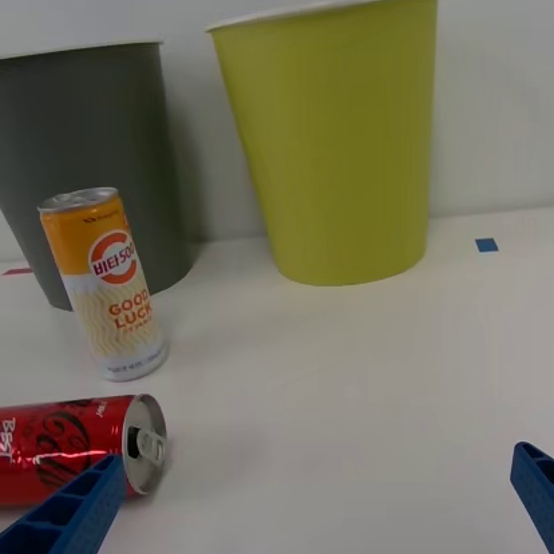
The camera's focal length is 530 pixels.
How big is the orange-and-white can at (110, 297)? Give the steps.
Actual size ≈ 13.8 cm
Edge pixels: (75, 192), (136, 376)
Size in the image = √((136 − 75)² + (376 − 192)²) = 194 px
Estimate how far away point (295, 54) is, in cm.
39.6
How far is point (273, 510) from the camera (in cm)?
26.3
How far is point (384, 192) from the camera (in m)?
0.460
